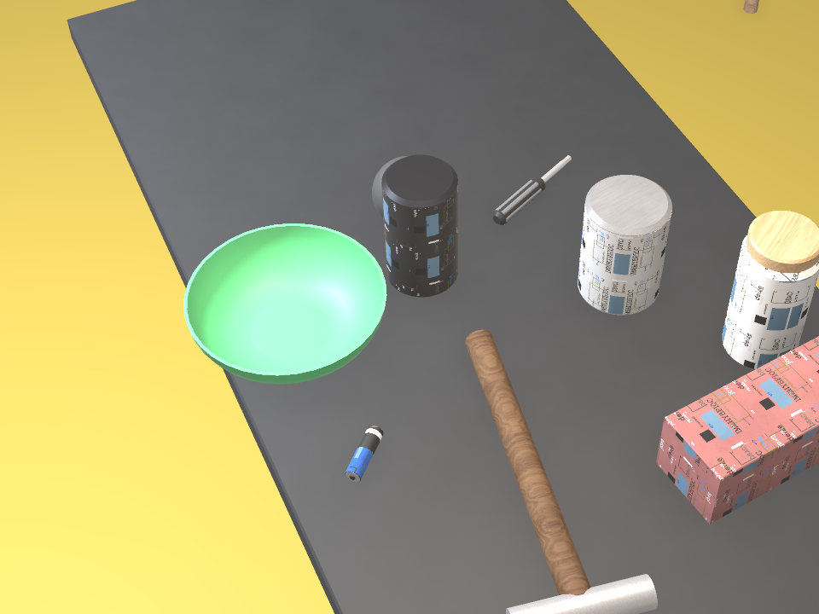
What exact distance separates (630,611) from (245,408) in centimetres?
37.1

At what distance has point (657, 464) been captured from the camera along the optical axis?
1.132 meters

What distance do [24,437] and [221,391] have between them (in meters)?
0.314

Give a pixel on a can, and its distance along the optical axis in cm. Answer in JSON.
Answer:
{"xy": [624, 244], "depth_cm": 116.5}

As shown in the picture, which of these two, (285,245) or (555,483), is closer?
(555,483)

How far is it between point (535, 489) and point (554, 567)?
69 mm

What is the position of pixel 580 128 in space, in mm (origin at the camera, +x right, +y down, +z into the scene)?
(174, -182, 1405)

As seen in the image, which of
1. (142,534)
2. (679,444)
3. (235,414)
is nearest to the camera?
(679,444)

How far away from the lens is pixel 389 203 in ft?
3.880

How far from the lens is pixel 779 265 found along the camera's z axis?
1.093m

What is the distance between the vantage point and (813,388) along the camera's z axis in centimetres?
109.9

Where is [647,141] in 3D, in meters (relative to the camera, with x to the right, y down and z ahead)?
(0.239, -0.166, 1.389)

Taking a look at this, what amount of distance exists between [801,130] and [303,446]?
170.6cm

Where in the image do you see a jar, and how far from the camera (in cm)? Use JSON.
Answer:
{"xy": [772, 288], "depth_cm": 111.0}

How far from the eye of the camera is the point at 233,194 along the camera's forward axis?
4.449 ft

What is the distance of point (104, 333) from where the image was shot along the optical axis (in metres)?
2.297

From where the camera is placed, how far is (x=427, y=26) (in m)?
1.522

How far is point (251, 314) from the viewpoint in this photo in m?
1.246

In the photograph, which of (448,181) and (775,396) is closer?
(775,396)
